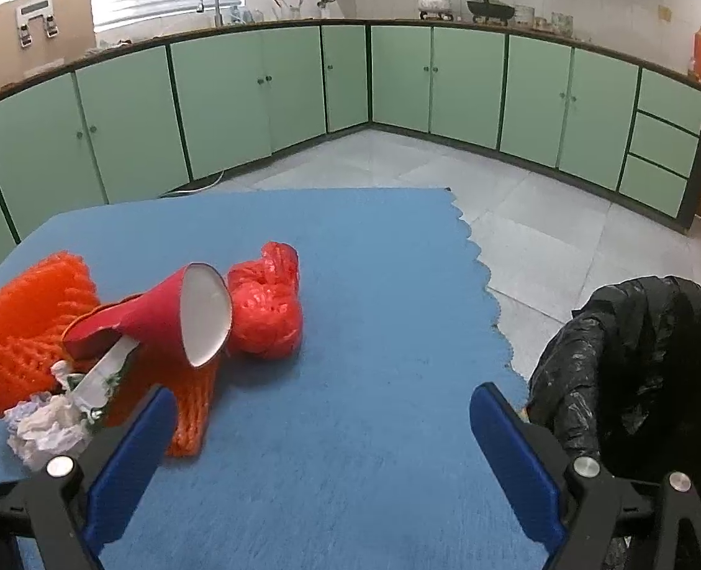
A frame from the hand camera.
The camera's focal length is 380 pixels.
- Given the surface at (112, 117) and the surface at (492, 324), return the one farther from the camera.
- the surface at (112, 117)
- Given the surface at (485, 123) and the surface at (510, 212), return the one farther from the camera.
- the surface at (485, 123)
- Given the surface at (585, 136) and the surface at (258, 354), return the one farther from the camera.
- the surface at (585, 136)
